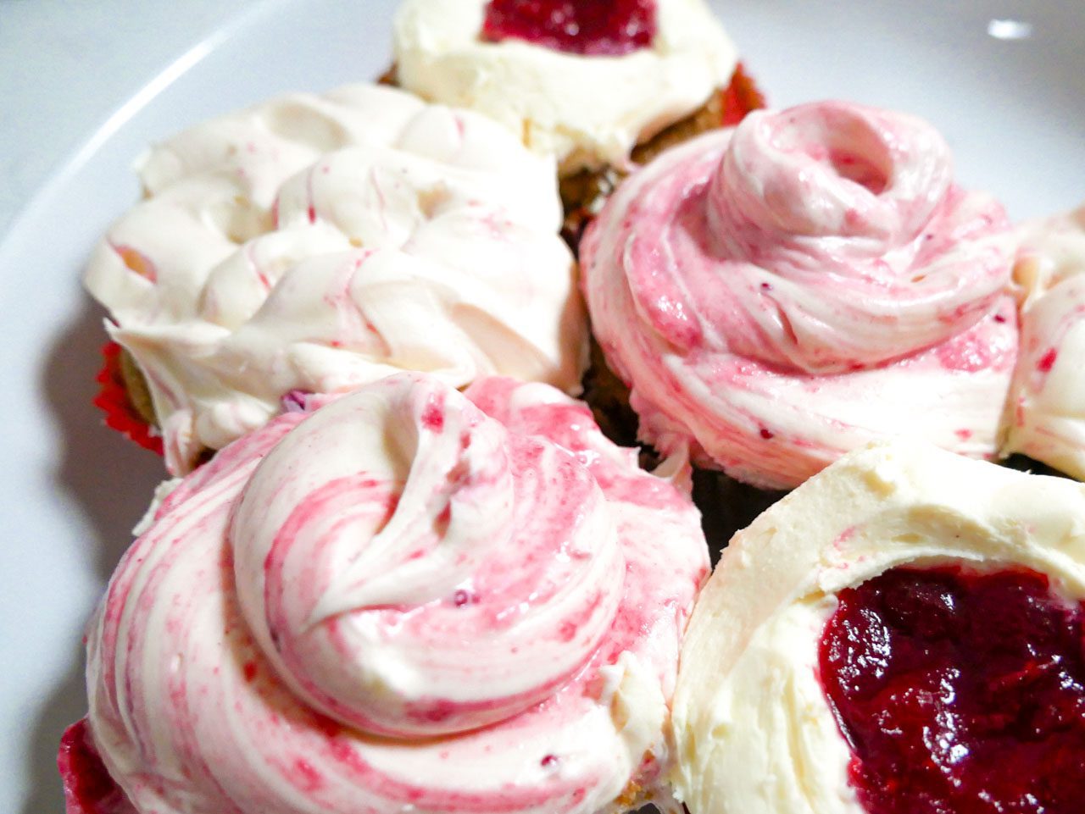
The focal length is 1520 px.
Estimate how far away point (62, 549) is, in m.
0.25
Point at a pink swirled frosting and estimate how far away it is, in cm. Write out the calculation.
Pixel: (805, 294)
Opposite edges: (587, 284), (1010, 301)
Size in pixels = sqrt((1010 - 587)**2 + (301 - 284)**2) = 423 px
Real size ~ 6.1 cm
Distance = focal length * real size / size in pixels = 1520 * 6.1 / 423 = 21.9 cm
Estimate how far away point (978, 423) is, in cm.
21.7
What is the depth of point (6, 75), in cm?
29.1
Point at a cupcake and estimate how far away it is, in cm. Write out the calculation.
Pixel: (333, 263)
Opposite edges: (103, 301), (559, 224)
Size in pixels = sqrt((559 - 103)**2 + (301 - 224)**2) = 462 px
Real size ~ 7.3 cm
Distance = focal length * real size / size in pixels = 1520 * 7.3 / 462 = 24.0 cm
